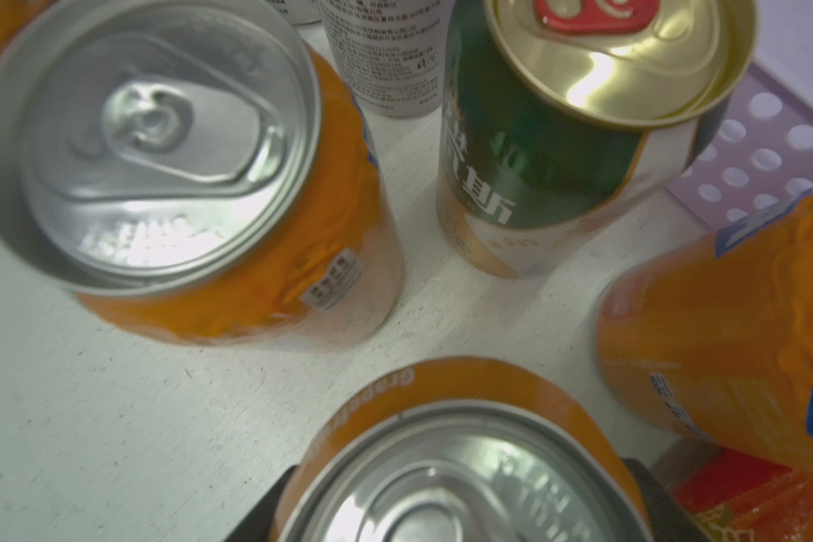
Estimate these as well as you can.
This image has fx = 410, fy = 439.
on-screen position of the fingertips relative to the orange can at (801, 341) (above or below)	below
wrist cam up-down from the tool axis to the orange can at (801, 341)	up: 4 centimeters
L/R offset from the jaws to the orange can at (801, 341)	right: 7 centimeters
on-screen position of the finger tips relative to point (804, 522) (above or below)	above
